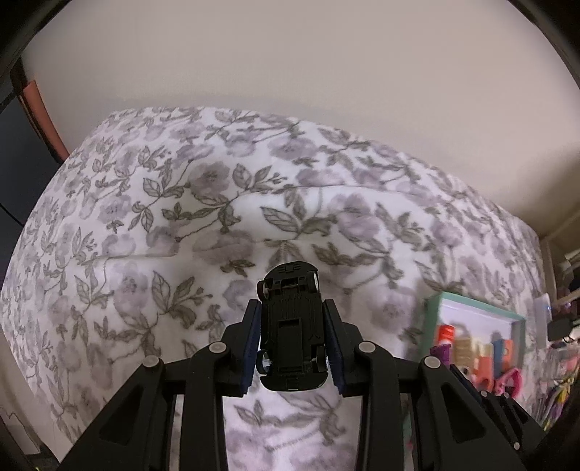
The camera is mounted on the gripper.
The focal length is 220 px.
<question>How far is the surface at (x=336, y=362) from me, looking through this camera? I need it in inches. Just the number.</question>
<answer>3.0</answer>
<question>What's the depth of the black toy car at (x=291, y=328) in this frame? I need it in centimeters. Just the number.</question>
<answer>10.4</answer>
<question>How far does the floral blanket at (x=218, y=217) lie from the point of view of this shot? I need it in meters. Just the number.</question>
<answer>0.272</answer>
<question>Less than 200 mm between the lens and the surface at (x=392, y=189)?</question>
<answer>No.</answer>
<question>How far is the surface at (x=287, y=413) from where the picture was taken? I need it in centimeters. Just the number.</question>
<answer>18.3</answer>
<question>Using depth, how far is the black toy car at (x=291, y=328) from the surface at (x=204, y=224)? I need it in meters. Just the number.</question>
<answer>0.208</answer>
